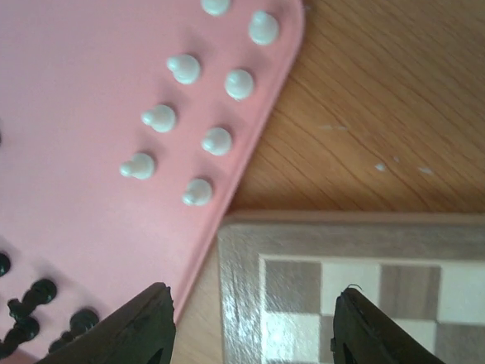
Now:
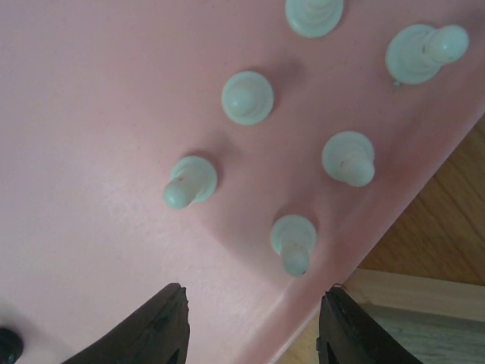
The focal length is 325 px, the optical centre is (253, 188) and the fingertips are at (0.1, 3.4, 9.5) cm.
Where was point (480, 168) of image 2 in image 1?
[296, 139]
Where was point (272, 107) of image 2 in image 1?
[175, 120]
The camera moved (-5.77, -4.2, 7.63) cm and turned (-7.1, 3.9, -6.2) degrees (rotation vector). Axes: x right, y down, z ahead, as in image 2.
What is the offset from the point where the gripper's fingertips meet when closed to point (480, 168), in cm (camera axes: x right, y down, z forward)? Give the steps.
In image 1: (296, 139)
Lens distortion: small
With the camera's turn undone = (296, 139) rotated by (7.1, -3.9, 6.2) degrees = (282, 101)
Shift in x = 282 − 480 = -198 px
Pixels from centre = 282 − 253 = 29 px
Depth = (focal length × move right − pixels from centre × move ahead) ÷ shift = (325 × (-5.77) − 29 × 7.63) ÷ (-198) = (-1875.25 − 221.27) ÷ (-198) = -2096.52 ÷ (-198) = 10.6 cm
Right of the camera = (x − centre x) × depth ÷ focal length = (480 − 253) × 10.6 ÷ 325 = 7.4 cm
Down from the camera = (y − centre y) × depth ÷ focal length = (168 − 188) × 10.6 ÷ 325 = -0.7 cm
Offset = (right, down, depth) − fingertips = (7.4, -0.7, 10.6) − (0.1, 3.4, 9.5) = (7.3, -4.1, 1.1) cm
Would the fingertips close on that exact spot? no
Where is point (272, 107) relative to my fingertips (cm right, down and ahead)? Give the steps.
In image 1: (175, 120)
Lens distortion: small
With the camera's turn undone = (175, 120) rotated by (7.1, -3.9, 6.2) degrees = (158, 65)
Shift in x = 158 − 272 = -114 px
Pixels from centre = 158 − 253 = -95 px
Depth = (focal length × move right − pixels from centre × move ahead) ÷ shift = (325 × (-5.77) − (-95) × 7.63) ÷ (-114) = (-1875.25 − (-724.85)) ÷ (-114) = -1150.4 ÷ (-114) = 10.1 cm
Right of the camera = (x − centre x) × depth ÷ focal length = (272 − 253) × 10.1 ÷ 325 = 0.6 cm
Down from the camera = (y − centre y) × depth ÷ focal length = (107 − 188) × 10.1 ÷ 325 = -2.5 cm
Offset = (right, down, depth) − fingertips = (0.6, -2.5, 10.1) − (0.1, 3.4, 9.5) = (0.5, -5.9, 0.6) cm
Would the fingertips close on that exact spot? no
